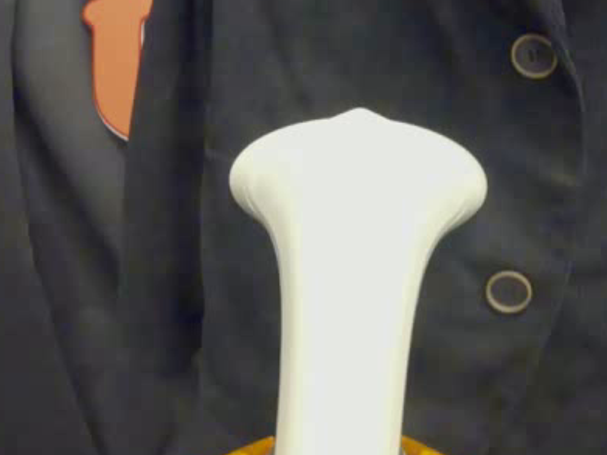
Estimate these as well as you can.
Taking depth into account, pixel (426,415) and the jacket at pixel (423,67) are 0.204 meters apart.
Of pixel (348,72) and the garment steamer at pixel (350,298), the lower depth value goes to the garment steamer at pixel (350,298).
Pixel (225,316) and pixel (592,283) sit about 0.193 meters from each other.
Between pixel (395,354) and the garment steamer at pixel (350,298), the distance is 0.021 meters.
